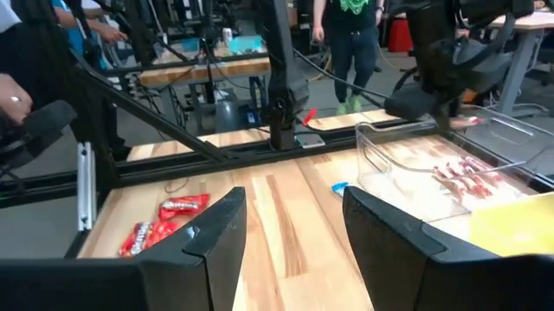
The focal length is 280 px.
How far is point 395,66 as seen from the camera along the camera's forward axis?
13.231 feet

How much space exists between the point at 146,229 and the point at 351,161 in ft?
1.310

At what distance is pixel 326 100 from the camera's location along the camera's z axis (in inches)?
124.52

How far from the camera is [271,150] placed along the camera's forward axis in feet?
2.002

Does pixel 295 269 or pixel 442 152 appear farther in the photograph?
pixel 442 152

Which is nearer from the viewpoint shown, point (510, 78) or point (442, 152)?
point (442, 152)

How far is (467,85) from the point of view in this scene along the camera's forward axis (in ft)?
1.226

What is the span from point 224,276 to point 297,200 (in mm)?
415

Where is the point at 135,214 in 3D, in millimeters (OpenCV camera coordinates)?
(-237, 105, 480)

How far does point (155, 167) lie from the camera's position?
591 millimetres

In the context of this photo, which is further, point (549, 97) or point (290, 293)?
point (549, 97)

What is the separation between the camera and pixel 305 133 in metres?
0.660

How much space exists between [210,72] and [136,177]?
1098 mm

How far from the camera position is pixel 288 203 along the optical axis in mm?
477

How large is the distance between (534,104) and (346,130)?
10.310ft

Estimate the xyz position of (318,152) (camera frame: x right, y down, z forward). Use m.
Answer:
(0.096, -0.001, 0.613)

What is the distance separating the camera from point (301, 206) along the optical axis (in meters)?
0.468
